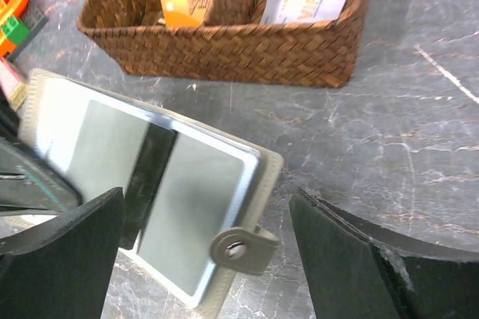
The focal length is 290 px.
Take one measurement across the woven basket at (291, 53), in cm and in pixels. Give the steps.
Actual size ≈ 24.6 cm
Opposite edges: (96, 43), (358, 43)
Size in pixels = 358 − 96 = 262 px
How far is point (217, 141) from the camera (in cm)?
15.7
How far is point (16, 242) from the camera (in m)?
0.078
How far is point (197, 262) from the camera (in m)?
0.161
